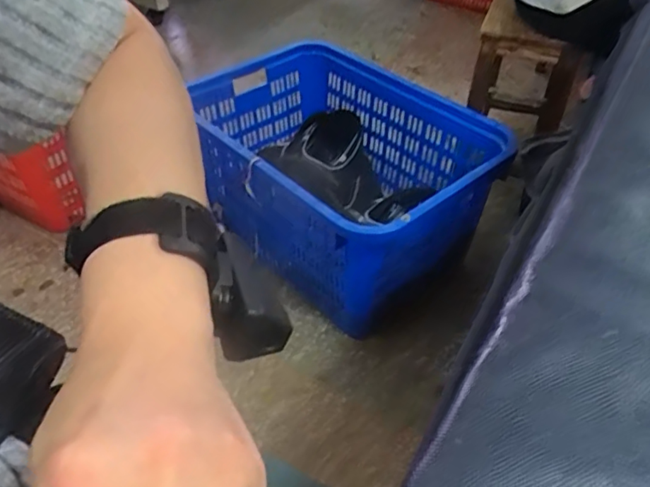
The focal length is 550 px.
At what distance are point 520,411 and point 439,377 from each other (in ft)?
2.934

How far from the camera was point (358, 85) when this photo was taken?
133.8 centimetres

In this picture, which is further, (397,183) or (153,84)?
(397,183)

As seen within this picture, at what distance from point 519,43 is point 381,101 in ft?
1.075

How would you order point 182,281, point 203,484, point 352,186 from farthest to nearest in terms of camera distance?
1. point 352,186
2. point 182,281
3. point 203,484

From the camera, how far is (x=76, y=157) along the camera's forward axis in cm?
28.1

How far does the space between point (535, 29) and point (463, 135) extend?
10.18 inches

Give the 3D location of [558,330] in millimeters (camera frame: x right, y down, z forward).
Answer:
(113, 42, 268)

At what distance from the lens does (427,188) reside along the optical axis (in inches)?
50.74

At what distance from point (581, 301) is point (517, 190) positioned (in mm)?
1122

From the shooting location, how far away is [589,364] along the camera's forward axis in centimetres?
25.5

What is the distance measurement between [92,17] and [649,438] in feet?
1.062

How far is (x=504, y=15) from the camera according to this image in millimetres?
1214

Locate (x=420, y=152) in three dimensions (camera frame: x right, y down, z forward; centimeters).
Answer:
(22.1, -20.9, 127.9)

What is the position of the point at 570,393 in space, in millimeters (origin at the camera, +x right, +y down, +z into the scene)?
(109, 67, 247)

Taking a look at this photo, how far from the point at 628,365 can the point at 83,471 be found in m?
0.229

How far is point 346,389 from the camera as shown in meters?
1.049

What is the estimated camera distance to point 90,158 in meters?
0.273

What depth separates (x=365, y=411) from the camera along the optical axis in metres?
1.018

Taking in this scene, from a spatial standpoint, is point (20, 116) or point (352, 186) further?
point (352, 186)

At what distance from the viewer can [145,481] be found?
0.476 ft

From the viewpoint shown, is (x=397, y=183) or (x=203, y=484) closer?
(x=203, y=484)

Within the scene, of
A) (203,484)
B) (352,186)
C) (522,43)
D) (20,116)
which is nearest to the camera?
(203,484)
